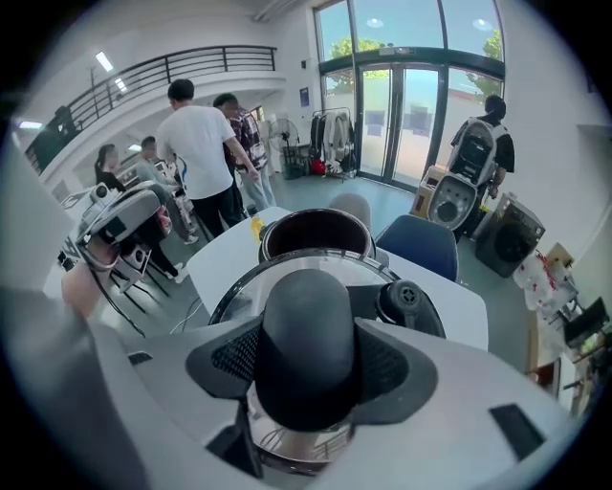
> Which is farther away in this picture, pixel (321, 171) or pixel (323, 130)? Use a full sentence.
Of pixel (321, 171) and pixel (323, 130), the one with the larger depth is pixel (321, 171).
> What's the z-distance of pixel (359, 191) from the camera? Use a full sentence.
The camera's distance to pixel (359, 191) comes out to 2.85 m.
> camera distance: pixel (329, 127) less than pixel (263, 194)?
no
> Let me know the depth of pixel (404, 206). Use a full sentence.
In camera coordinates, pixel (404, 206) has a depth of 2.36 m.
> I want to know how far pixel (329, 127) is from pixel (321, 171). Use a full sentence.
distance from pixel (329, 127) to pixel (321, 171) is roughly 1.23 m
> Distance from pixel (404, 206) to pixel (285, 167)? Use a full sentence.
Pixel (404, 206) lies at a distance from pixel (285, 167) of about 3.26 m.
